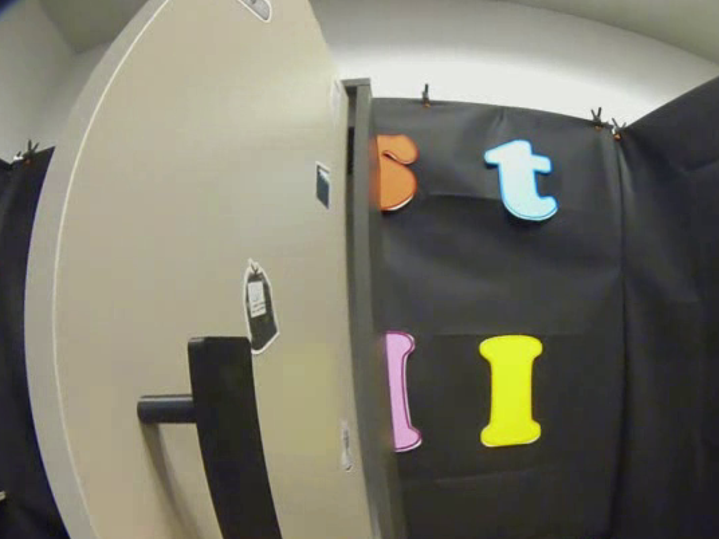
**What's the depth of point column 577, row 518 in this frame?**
Roughly 77 centimeters

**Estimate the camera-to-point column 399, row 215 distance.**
Roughly 93 centimeters

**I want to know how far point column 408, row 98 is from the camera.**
Roughly 101 centimeters

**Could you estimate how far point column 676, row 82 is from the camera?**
Roughly 111 centimeters

